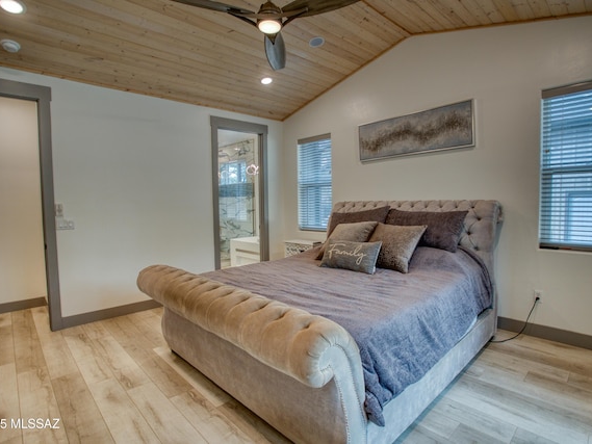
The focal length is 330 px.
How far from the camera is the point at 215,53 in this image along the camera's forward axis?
133 inches

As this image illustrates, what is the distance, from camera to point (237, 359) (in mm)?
1924

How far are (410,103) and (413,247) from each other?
178 centimetres

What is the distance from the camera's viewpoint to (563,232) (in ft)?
9.08

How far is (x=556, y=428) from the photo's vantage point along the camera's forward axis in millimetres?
1794

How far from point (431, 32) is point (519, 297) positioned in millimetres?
2795

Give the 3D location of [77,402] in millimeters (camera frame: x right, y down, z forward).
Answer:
(-1402, 1163, 2139)

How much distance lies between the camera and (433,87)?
3.45 meters

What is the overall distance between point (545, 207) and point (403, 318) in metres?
2.02

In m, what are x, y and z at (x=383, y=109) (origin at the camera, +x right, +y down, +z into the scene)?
(1.04, -1.34, 3.89)

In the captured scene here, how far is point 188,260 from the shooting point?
14.2 ft

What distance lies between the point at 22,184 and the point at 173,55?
8.37 ft

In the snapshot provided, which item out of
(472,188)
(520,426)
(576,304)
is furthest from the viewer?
(472,188)

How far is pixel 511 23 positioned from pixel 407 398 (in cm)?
325

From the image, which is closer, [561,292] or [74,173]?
[561,292]

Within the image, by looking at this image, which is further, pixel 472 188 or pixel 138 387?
pixel 472 188

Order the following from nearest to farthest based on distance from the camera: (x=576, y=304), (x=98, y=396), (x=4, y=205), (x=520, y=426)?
(x=520, y=426), (x=98, y=396), (x=576, y=304), (x=4, y=205)

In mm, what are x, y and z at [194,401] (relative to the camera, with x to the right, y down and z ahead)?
(-650, 1149, 2112)

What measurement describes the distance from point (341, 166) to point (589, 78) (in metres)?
2.53

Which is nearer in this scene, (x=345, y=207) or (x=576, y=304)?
(x=576, y=304)

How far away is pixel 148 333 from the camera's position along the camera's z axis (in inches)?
128

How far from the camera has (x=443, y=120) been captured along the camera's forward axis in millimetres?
3356

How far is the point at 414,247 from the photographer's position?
281cm
